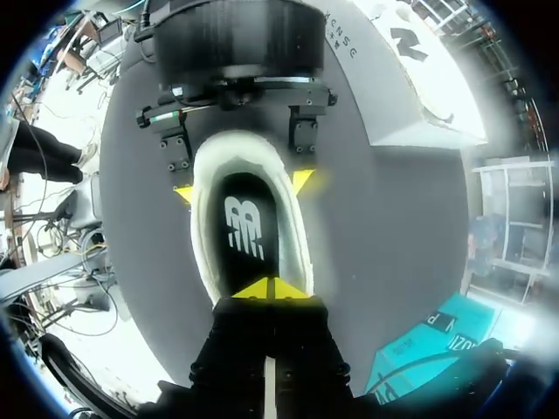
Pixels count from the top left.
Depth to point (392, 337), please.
23.5 centimeters.
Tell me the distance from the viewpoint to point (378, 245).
21.9 centimeters.
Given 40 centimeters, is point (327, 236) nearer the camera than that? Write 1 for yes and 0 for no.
1
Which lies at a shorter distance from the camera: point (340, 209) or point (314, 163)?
Point (314, 163).
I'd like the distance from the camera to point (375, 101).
17.5 centimeters.
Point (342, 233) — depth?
21.2 centimeters.
